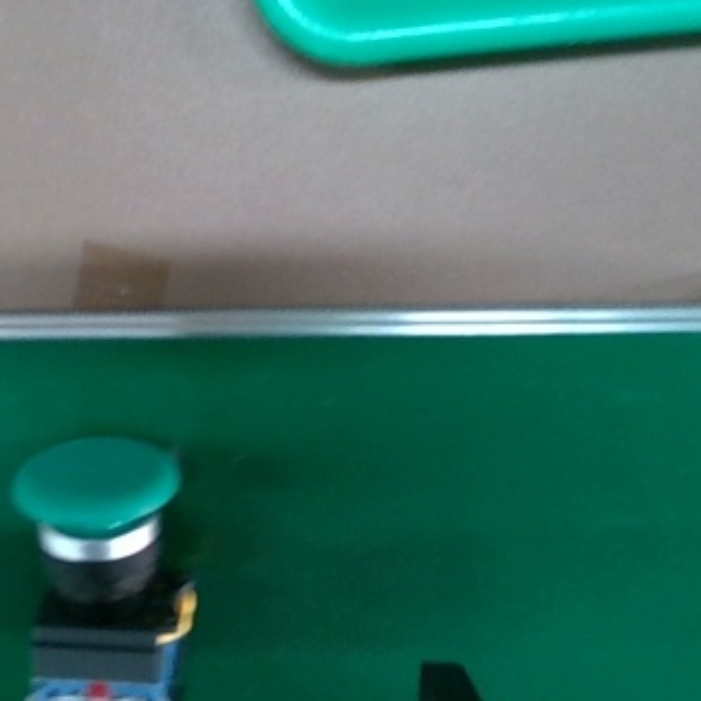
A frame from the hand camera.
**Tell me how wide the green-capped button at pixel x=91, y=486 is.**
about 3.9 cm

